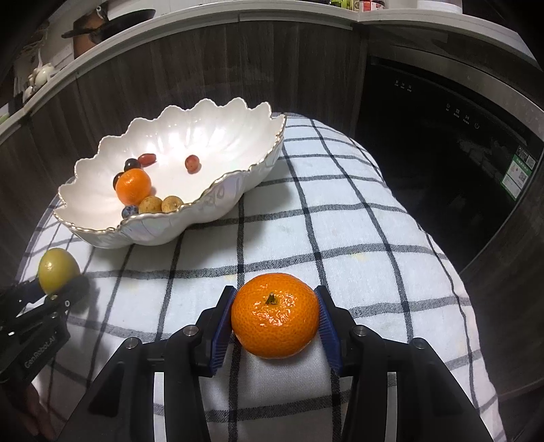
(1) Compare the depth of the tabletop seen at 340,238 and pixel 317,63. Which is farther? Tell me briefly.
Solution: My answer is pixel 317,63.
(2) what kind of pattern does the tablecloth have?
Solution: it has a grid of dark lines on a white background.
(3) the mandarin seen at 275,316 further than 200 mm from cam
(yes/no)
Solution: No
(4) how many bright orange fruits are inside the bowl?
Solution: there's one bright orange fruit in the bowl.
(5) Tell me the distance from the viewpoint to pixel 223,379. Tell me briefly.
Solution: Looks like 103 mm.
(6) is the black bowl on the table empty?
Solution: the bowl is white, and it has fruit in it
